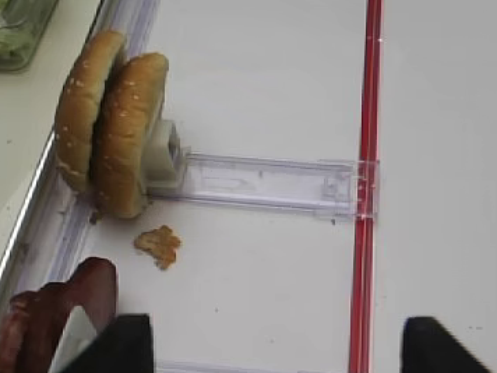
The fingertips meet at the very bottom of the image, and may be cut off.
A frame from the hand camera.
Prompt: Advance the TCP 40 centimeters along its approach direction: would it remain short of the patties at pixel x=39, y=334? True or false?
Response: False.

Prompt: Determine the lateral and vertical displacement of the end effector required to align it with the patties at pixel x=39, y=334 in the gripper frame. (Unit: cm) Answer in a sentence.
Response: In the end effector's frame, pointing the fingers straight at the patties at pixel x=39, y=334 calls for a shift of 10.1 centimeters to the left and 9.5 centimeters down.

